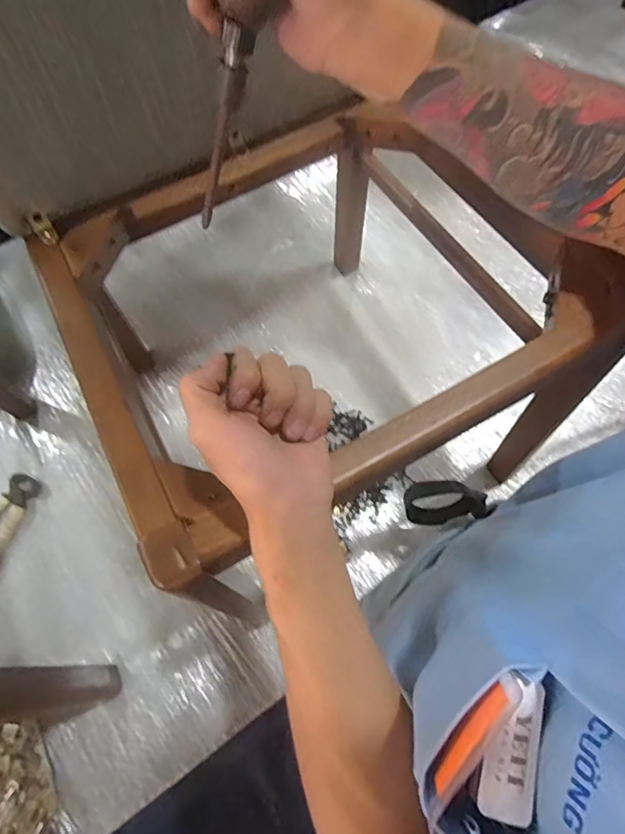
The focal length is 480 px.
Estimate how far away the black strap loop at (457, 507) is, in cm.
56.5
